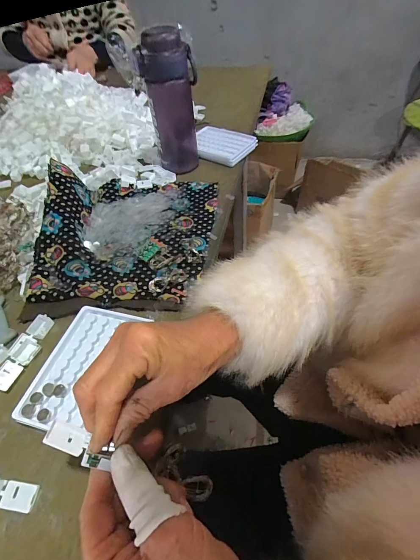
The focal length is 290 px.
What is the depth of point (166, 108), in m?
0.460
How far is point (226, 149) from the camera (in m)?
0.586
